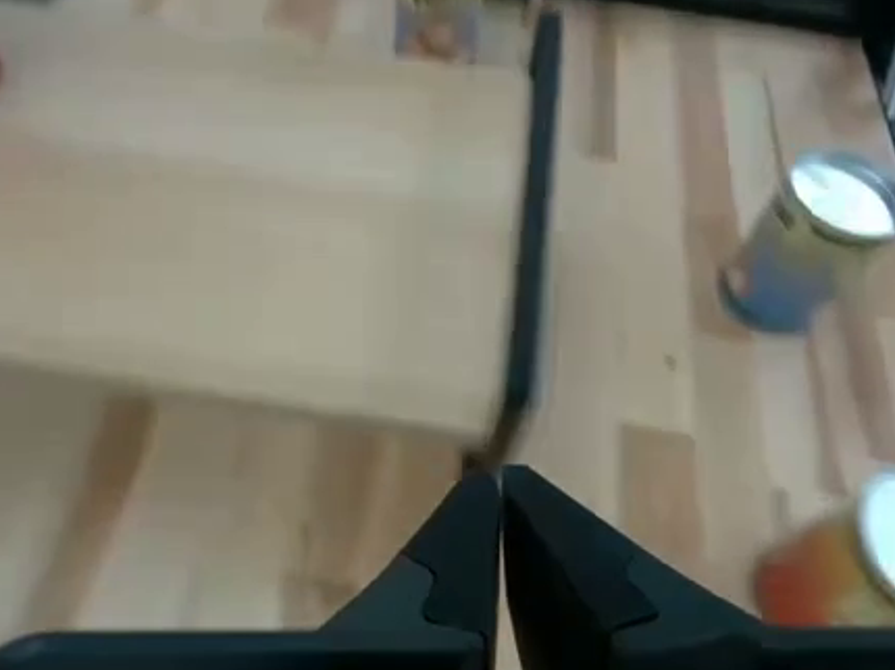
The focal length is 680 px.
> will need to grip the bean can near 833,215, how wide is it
0.066 m
